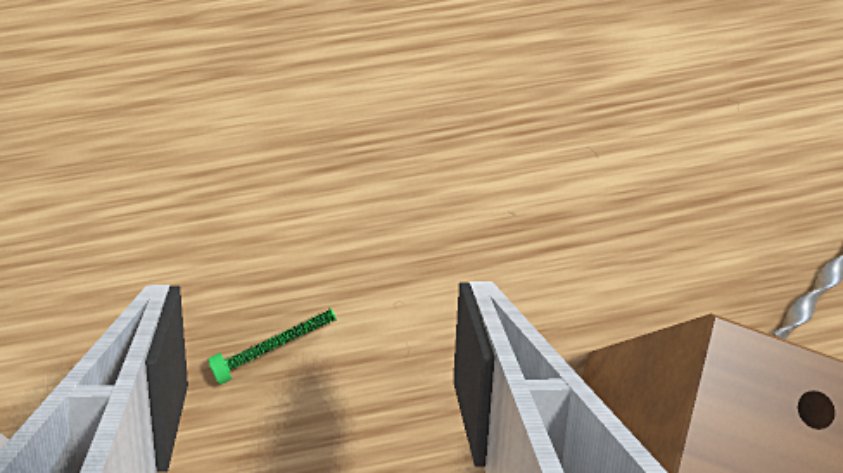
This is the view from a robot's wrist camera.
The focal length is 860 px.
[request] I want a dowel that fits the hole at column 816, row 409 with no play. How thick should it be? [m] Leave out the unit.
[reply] 0.005
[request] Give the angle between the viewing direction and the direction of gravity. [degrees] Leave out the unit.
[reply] 15
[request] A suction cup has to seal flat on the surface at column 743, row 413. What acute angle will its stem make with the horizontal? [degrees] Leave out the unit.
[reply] 90
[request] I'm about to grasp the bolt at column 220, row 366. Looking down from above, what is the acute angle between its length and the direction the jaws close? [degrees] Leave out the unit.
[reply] 25
